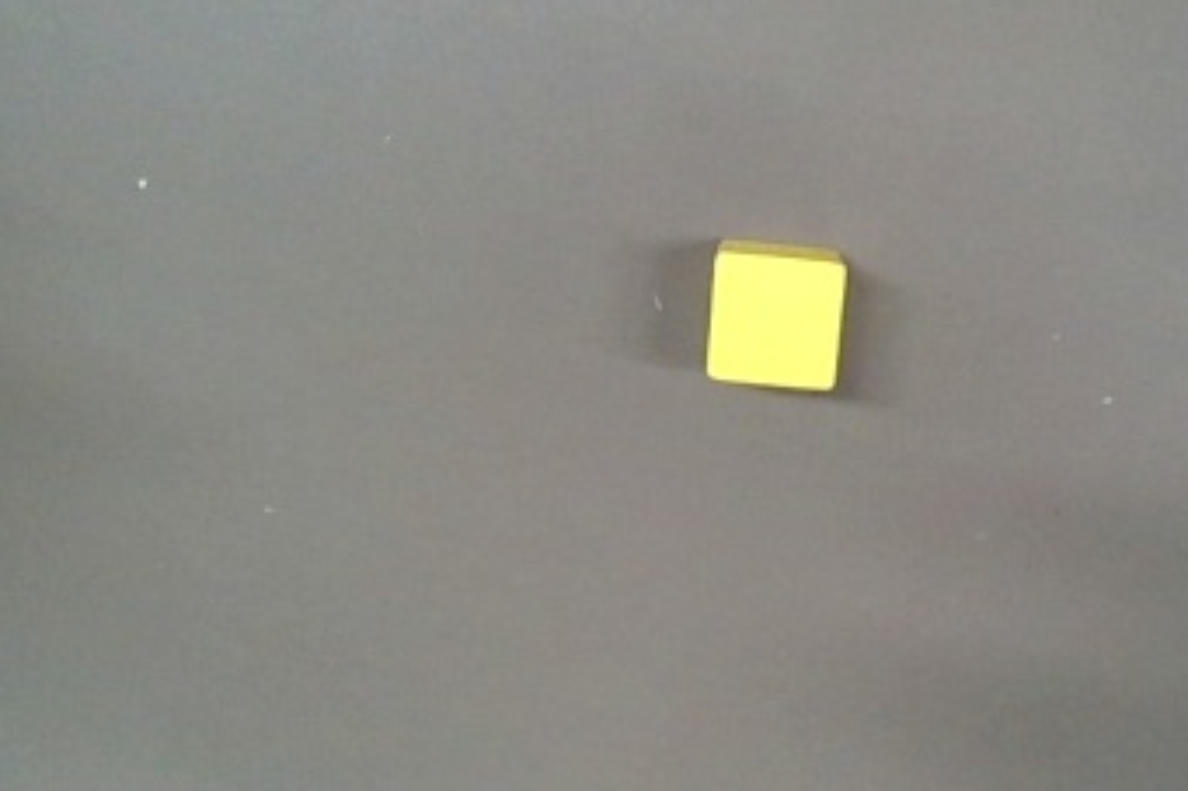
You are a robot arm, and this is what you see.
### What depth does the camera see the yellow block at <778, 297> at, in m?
0.529 m.

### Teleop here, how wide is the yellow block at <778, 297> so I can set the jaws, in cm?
5.1 cm.

